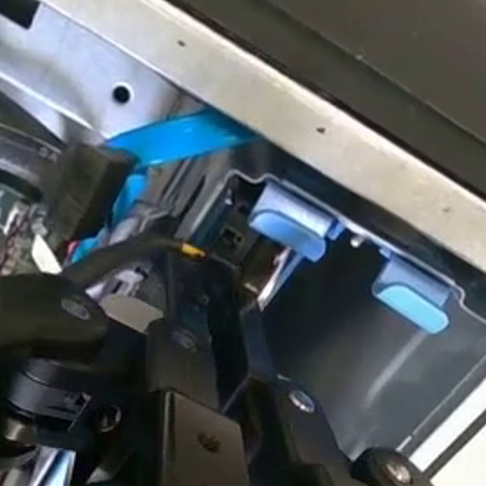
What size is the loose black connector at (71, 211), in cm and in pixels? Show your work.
Physical size ≈ 1.7 cm
Endpoints: (53, 247), (103, 149)
Size in the image = √((103 − 53)² + (247 − 149)²) = 110 px
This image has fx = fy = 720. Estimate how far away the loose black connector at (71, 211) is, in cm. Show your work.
Distance = focal length × physical size / size in the image = 720 × 1.7 / 110 = 11.1 cm
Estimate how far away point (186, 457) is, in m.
0.088
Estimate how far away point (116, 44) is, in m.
0.121
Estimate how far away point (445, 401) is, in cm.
16.1
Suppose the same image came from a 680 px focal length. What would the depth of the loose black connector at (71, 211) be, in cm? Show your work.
Distance = focal length × physical size / size in the image = 680 × 1.7 / 110 = 10.5 cm
